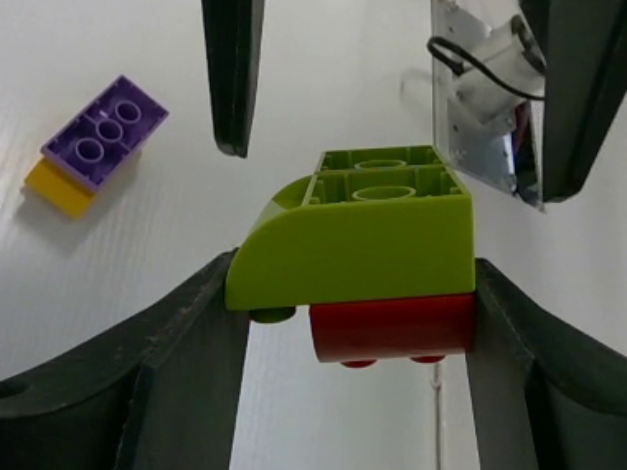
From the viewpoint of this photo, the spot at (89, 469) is 0.073 metres away.
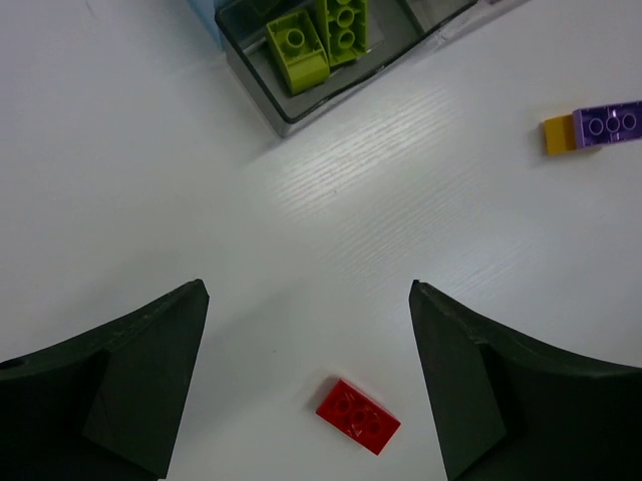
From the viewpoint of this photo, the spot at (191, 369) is 0.135 metres away.
